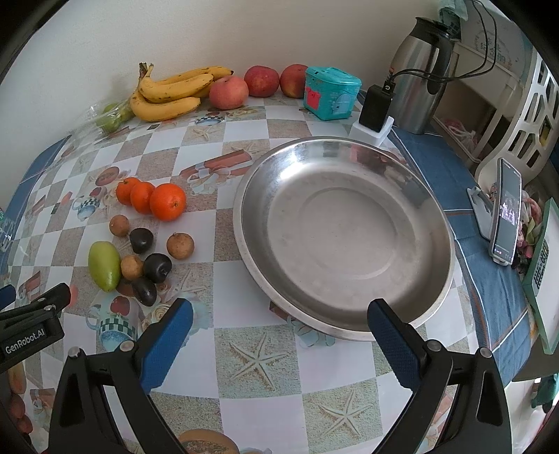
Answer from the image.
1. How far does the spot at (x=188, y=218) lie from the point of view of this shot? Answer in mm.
From the viewpoint of this photo, the spot at (x=188, y=218) is 216 millimetres away.
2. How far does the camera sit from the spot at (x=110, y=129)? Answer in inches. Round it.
Looking through the camera, the spot at (x=110, y=129) is about 12 inches away.
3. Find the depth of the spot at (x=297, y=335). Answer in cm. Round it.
In camera coordinates, the spot at (x=297, y=335) has a depth of 16 centimetres.
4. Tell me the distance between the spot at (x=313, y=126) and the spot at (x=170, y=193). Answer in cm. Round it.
Measured in 3D, the distance from the spot at (x=313, y=126) to the spot at (x=170, y=193) is 25 centimetres.
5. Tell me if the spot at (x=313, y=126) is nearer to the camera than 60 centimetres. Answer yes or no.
Yes
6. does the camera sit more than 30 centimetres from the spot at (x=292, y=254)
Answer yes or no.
No
